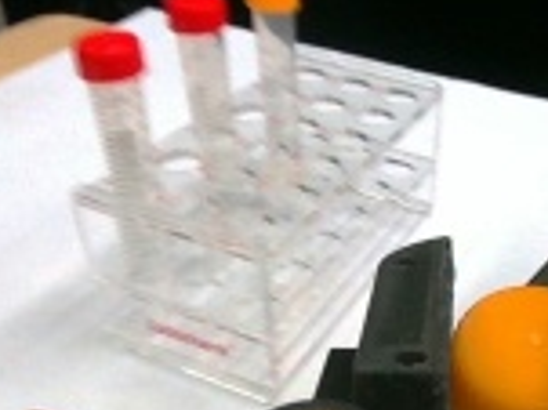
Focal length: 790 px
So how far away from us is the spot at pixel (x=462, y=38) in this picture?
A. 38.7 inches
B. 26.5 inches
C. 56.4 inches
A
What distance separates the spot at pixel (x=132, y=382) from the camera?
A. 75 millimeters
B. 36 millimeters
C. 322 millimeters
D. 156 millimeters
C
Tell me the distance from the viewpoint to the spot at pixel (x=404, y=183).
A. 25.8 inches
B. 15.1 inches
B
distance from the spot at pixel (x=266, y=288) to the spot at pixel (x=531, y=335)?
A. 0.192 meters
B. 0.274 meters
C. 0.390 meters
A
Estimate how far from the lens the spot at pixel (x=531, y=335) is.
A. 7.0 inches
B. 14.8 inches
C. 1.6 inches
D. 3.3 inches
D
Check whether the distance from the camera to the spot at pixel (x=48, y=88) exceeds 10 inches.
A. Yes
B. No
A
